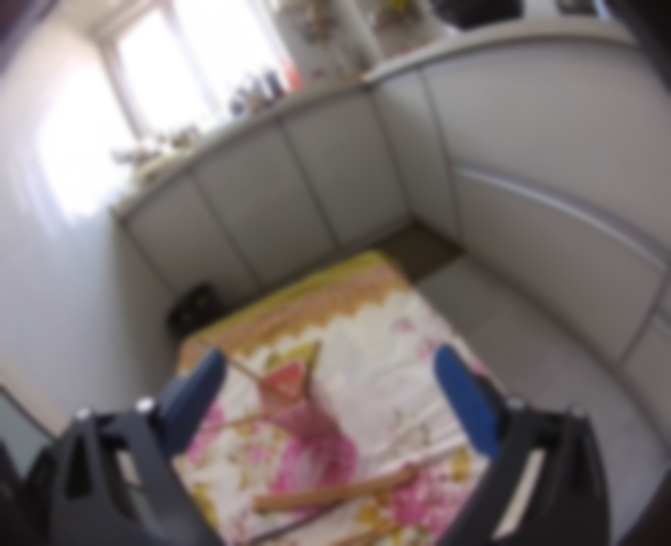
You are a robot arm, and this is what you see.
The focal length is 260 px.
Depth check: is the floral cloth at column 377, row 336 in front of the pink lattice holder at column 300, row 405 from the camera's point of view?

no

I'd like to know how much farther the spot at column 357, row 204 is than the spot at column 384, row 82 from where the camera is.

39 cm

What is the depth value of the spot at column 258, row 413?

41 cm

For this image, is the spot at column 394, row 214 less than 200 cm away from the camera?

yes

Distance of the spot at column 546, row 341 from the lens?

54 cm

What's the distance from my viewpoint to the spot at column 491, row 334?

66 cm

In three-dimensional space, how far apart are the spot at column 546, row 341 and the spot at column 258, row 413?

77 cm

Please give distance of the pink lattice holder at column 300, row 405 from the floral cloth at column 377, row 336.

21 cm

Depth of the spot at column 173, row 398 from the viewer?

7 cm

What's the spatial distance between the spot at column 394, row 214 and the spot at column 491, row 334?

75 cm

